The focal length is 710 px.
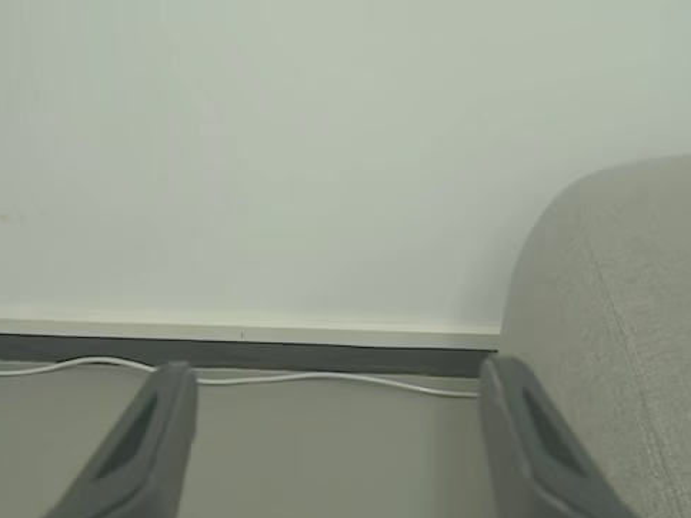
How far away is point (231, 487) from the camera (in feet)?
2.41

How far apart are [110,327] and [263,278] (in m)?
0.22

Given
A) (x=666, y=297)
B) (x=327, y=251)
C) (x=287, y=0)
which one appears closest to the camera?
(x=666, y=297)

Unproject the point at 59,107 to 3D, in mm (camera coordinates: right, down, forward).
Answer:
(-307, -161, 755)

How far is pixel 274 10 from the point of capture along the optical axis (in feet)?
2.24

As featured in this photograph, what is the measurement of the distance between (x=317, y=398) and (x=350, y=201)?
0.25 m

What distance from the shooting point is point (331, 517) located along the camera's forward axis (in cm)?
69.6

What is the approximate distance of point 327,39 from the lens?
689mm

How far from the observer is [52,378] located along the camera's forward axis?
2.975 ft

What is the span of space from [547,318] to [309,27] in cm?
37.7

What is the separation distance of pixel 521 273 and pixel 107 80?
460 mm

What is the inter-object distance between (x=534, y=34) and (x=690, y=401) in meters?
0.44

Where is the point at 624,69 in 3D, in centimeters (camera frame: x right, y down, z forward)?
(25.7, -17.6, 67.4)

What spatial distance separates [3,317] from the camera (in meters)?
0.92

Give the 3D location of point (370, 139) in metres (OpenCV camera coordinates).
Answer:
(0.023, -0.123, 0.739)

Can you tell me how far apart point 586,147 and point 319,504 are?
451mm

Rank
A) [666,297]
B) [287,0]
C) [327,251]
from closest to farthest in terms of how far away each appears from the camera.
[666,297], [287,0], [327,251]

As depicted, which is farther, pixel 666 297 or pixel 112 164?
pixel 112 164

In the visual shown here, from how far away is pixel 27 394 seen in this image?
2.896 feet

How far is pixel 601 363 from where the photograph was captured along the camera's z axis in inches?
14.78

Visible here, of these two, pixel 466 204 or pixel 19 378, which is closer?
pixel 466 204

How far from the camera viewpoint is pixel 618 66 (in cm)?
67.4

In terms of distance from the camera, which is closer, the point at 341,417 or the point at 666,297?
the point at 666,297
